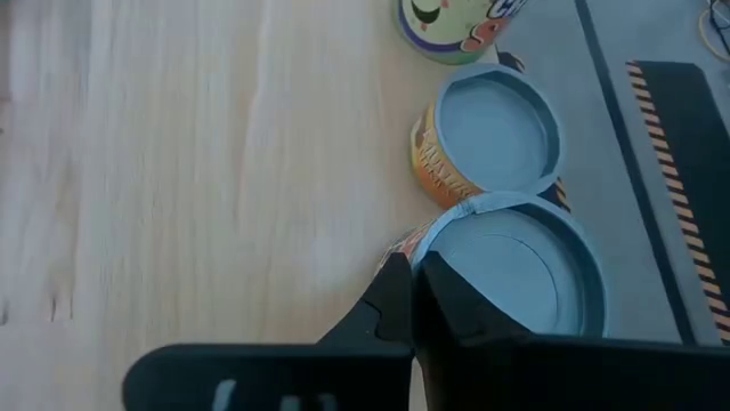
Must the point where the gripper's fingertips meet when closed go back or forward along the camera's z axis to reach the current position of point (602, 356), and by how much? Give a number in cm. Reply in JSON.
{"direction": "back", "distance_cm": 7.3}

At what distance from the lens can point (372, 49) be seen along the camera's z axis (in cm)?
19.3

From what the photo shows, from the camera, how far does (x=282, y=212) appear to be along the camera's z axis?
0.158 metres

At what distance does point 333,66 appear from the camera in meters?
0.184

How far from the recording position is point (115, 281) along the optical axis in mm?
135

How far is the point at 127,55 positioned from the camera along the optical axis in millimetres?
157

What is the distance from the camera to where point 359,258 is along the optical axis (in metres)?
0.162

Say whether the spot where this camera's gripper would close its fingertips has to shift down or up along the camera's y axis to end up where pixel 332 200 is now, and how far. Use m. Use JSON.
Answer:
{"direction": "up", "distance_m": 0.022}

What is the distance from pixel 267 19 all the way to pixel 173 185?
0.093 m

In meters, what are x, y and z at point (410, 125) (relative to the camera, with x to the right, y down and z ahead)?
(0.019, -0.042, 0.187)

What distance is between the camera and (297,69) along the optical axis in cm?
17.8

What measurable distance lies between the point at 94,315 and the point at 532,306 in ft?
0.488

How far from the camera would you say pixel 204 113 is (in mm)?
160

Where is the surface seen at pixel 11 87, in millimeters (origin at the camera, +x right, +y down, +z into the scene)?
(-139, -47, 143)

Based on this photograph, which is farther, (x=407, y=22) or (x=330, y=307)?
(x=407, y=22)

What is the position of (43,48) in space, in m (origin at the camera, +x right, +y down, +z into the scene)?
(-0.132, -0.065, 0.150)

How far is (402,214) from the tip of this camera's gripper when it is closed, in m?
0.066

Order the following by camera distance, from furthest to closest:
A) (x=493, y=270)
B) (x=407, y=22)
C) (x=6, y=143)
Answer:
1. (x=407, y=22)
2. (x=6, y=143)
3. (x=493, y=270)

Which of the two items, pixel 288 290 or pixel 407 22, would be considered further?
pixel 407 22

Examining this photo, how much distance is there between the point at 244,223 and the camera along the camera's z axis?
0.152m

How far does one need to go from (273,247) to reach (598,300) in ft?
0.386

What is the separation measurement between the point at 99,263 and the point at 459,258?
129 millimetres

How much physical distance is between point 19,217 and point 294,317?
0.105 meters

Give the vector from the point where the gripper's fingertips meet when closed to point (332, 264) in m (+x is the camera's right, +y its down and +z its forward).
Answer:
(-0.027, 0.005, 0.049)

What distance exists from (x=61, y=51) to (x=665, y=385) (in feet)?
0.687

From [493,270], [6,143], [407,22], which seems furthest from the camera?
[407,22]

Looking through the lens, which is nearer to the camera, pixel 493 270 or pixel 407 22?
pixel 493 270
